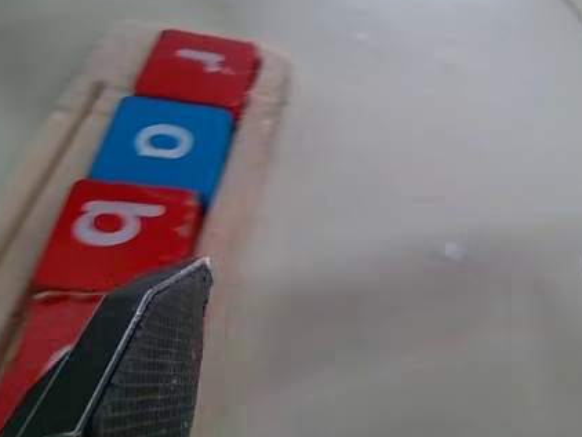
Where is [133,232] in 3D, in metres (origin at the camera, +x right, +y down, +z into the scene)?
(-0.038, 0.003, 0.134)

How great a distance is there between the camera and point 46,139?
6.24 inches

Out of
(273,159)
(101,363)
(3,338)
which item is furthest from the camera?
(273,159)

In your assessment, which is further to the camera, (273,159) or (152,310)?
(273,159)

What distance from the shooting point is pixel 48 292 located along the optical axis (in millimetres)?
124

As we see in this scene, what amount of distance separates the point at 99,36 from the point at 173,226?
9.4 centimetres

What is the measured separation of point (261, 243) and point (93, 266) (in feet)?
0.142

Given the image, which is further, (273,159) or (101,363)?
(273,159)

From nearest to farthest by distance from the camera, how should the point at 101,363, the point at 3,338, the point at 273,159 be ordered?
1. the point at 101,363
2. the point at 3,338
3. the point at 273,159

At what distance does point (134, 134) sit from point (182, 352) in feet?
0.290

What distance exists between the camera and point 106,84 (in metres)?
0.175

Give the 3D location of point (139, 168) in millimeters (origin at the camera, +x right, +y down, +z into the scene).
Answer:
(-40, -13, 148)

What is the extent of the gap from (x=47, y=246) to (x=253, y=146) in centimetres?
6.6

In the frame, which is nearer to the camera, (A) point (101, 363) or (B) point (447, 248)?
(A) point (101, 363)

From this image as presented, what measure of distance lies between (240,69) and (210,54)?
0.012 m

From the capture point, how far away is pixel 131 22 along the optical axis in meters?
0.198

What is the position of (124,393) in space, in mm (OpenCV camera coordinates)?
(-19, 21, 64)

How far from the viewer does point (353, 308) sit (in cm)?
13.8

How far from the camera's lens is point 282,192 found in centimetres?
16.1

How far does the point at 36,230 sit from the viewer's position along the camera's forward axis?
0.457 feet

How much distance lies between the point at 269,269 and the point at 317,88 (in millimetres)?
76

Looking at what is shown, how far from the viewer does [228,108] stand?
0.553ft

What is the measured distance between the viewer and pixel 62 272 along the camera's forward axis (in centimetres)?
12.6
